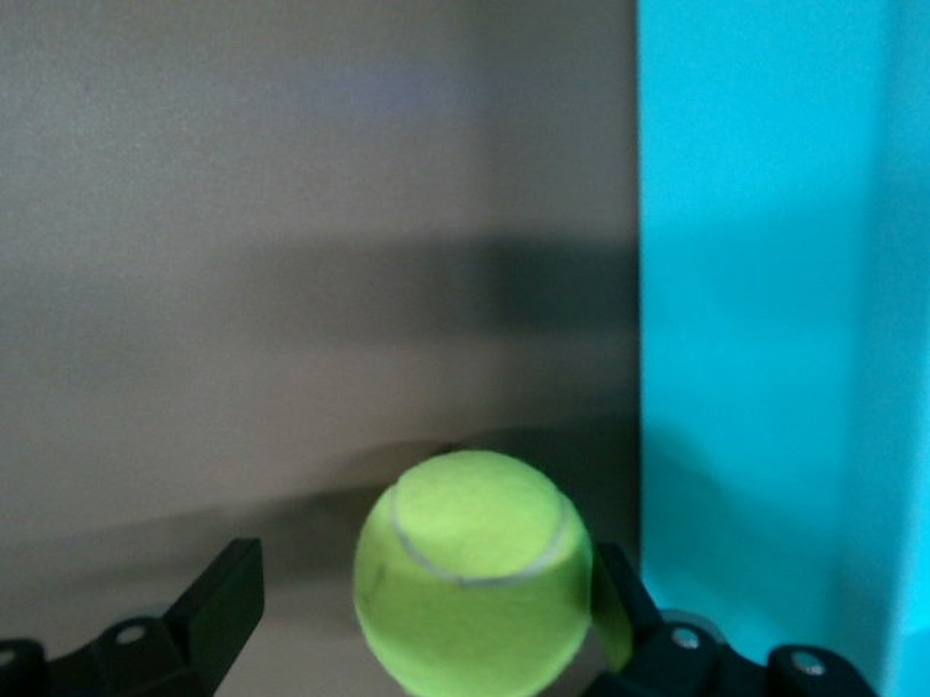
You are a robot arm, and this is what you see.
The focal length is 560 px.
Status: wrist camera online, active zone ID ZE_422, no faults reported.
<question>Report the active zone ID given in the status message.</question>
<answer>The active zone ID is ZE_422.</answer>
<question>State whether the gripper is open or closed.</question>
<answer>The gripper is open.</answer>
<question>What direction, left or right, puts the gripper in line with the ball at pixel (471, 568)?</question>
<answer>Right.</answer>
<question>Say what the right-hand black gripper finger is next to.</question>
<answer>The right-hand gripper finger is next to the tennis ball.</answer>
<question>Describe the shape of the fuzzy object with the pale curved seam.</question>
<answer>It is round, like a sphere.</answer>
